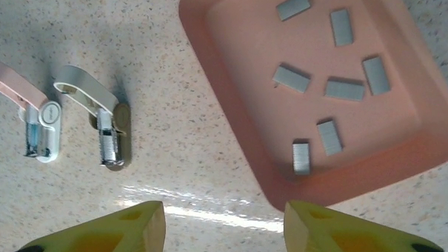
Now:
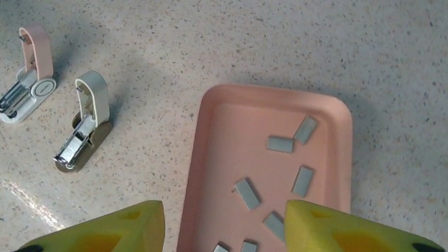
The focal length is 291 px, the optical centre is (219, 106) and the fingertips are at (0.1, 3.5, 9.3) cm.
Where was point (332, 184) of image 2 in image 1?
[375, 6]
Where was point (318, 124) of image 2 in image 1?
out of view
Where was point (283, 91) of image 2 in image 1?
out of view
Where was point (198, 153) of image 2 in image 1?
[217, 75]
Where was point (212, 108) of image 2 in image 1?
[201, 22]
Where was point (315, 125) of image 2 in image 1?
out of view
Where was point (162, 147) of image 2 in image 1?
[183, 92]
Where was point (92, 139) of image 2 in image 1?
[118, 128]
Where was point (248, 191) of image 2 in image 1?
[290, 75]
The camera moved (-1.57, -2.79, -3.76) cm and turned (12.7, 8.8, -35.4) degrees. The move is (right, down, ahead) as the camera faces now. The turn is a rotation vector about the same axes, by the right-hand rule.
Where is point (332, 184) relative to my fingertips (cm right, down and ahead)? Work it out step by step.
Match in image 1: (375, 6)
Lens distortion: small
Corrected for the turn = (375, 6) rotated by (-12.7, -8.8, 35.4) degrees = (329, 160)
Disparity in y = 160 - 184 = -24 px
Pixels from centre = 160 - 106 = 54 px
Depth = (focal length · move down - pixels from centre · move ahead) / disparity = (291 · (-2.79) - 54 · (-3.76)) / (-24) = (-811.89 - (-203.04)) / (-24) = -608.85 / (-24) = 25.4 cm
Right of the camera = (x - centre x) · depth / focal length = (332 - 219) · 25.4 / 291 = 9.9 cm
Down from the camera = (y - centre y) · depth / focal length = (184 - 106) · 25.4 / 291 = 6.8 cm
Offset = (right, down, depth) - fingertips = (9.9, 6.8, 25.4) - (0.1, 3.5, 9.3) = (9.8, 3.3, 16.1) cm
If I closed now, would that point be between the fingertips? no
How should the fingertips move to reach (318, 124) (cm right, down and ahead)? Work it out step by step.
Match in image 1: out of view, so can't triangulate
Depth by eye ≈ 28.3 cm
Right of the camera = (x - centre x) · depth / focal length = (318 - 219) · 28.3 / 291 = 9.6 cm
Down from the camera = (y - centre y) · depth / focal length = (124 - 106) · 28.3 / 291 = 1.8 cm
Offset = (right, down, depth) - fingertips = (9.6, 1.8, 28.3) - (0.1, 3.5, 9.3) = (9.5, -1.7, 19.0) cm
If I closed now, would that point be between the fingertips? no
